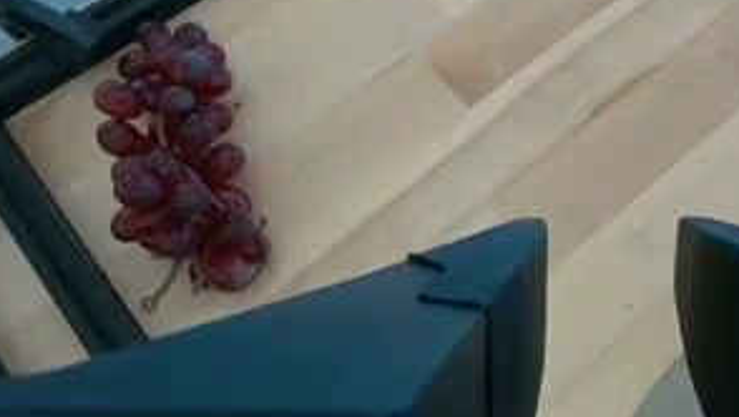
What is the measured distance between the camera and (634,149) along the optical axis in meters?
0.414

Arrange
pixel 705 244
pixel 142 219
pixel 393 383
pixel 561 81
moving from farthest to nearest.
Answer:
1. pixel 561 81
2. pixel 142 219
3. pixel 705 244
4. pixel 393 383

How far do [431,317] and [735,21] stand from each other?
432 millimetres

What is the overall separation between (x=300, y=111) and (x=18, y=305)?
0.520 feet

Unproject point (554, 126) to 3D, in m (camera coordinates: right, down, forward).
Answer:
(0.098, -0.043, 0.425)

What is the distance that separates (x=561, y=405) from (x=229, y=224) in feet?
0.572

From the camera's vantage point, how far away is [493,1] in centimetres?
45.5

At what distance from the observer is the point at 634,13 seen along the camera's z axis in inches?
17.36

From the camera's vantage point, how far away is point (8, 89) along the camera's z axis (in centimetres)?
45.3

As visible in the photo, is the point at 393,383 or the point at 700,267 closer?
the point at 393,383

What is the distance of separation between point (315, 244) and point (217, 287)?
0.167 ft

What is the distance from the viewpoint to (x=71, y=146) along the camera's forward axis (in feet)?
1.486

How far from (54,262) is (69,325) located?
0.100 feet

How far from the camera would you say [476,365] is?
0.061m

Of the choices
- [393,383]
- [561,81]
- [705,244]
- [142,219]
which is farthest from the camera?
[561,81]

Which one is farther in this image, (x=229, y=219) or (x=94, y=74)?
(x=94, y=74)

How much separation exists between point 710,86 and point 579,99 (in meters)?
0.074

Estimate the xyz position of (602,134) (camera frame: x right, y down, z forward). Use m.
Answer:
(0.123, -0.039, 0.420)

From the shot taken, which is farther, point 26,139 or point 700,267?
point 26,139

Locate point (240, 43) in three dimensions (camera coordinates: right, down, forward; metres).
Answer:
(-0.069, -0.091, 0.464)

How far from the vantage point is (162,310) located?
41.9cm

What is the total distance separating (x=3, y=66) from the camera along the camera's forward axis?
45.8cm

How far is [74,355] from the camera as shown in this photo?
1.365 feet
